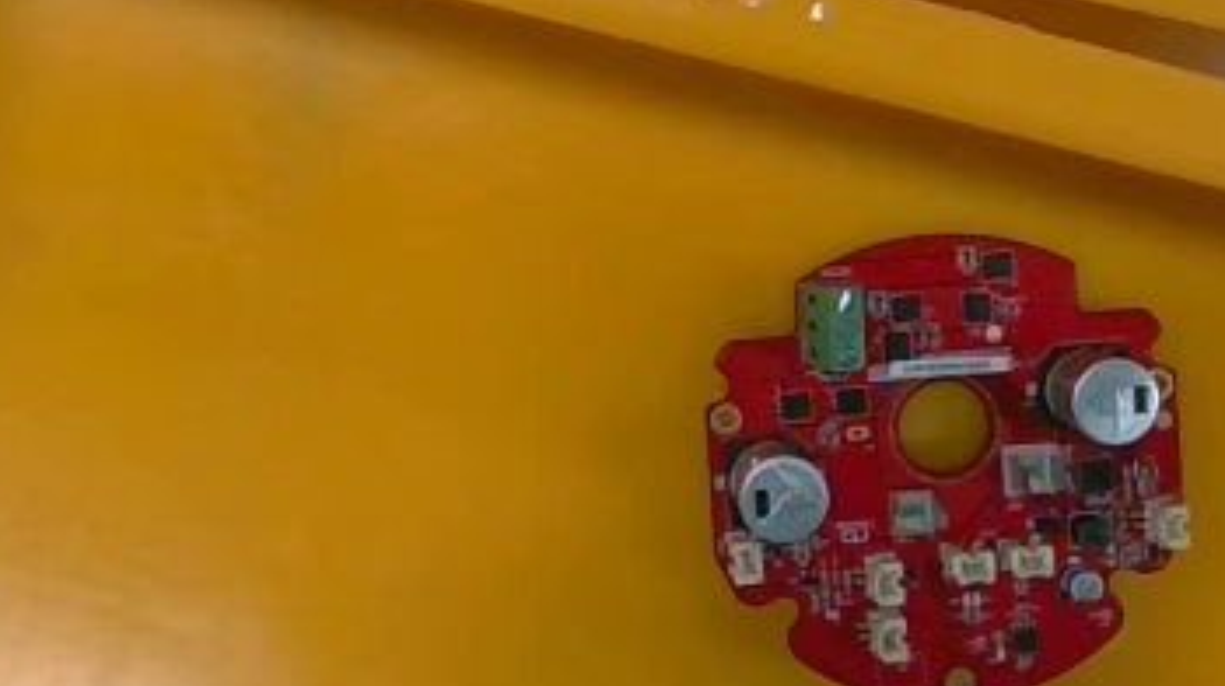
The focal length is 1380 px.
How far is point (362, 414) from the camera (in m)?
0.272
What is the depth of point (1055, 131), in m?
0.196
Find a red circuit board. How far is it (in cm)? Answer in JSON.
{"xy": [1009, 568], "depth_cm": 26.1}
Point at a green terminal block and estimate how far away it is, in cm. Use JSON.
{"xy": [834, 327], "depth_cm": 25.1}
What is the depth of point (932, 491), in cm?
26.5
